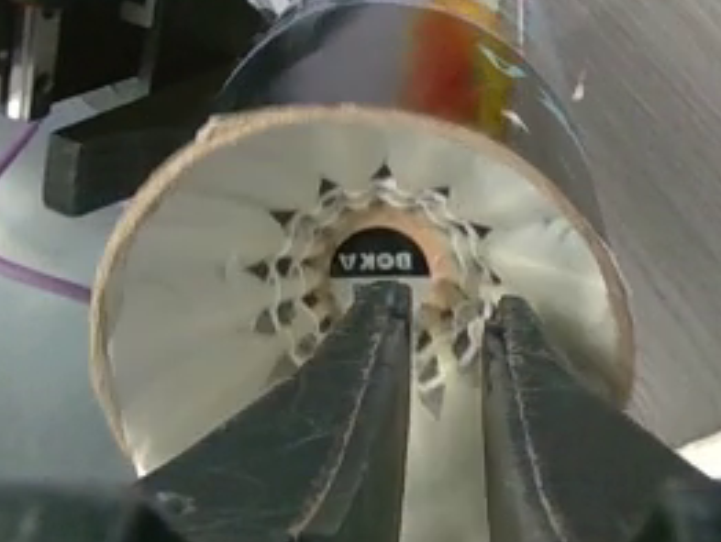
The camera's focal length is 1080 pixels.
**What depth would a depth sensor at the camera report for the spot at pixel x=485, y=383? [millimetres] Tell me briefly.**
Around 136 millimeters.

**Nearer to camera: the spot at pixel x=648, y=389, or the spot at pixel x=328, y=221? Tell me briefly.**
Closer: the spot at pixel x=328, y=221

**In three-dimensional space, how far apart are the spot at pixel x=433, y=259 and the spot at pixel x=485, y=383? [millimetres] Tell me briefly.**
About 19 millimeters apart.

